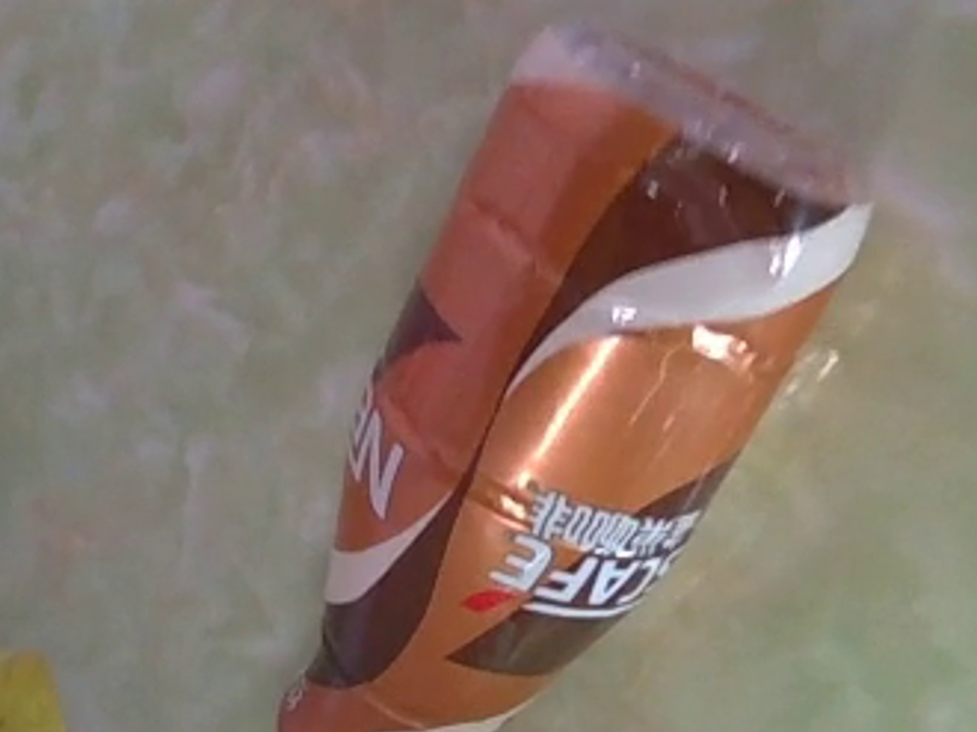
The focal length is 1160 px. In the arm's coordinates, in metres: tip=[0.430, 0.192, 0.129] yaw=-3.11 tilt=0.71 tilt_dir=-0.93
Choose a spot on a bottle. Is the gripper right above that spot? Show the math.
Bottle: pixel (649, 241)
Spot straight below the gripper: (910, 536)
Gap right in the picture ≈ -0.018 m
Gap up in the picture ≈ 0.044 m
Picture right, in the arm's axes = (cos(yaw), sin(yaw)) = (cos(-3.11), sin(-3.11)) = (-1.000, -0.032)
Picture up, in the arm's axes = (-sin(yaw), cos(yaw)) = (0.032, -1.000)
Move = gap right × picture right + gap up × picture up = -0.018 × (-1.000, -0.032) + 0.044 × (0.032, -1.000) = (0.019, -0.043) m
Goal = tip + move = (0.430, 0.192) + (0.019, -0.043) = (0.449, 0.149) m
Length of the move = √(0.019² + (-0.043)²) = 0.047 m
Lined up (within 0.02 m)? 0.047 ≥ 0.02, so no
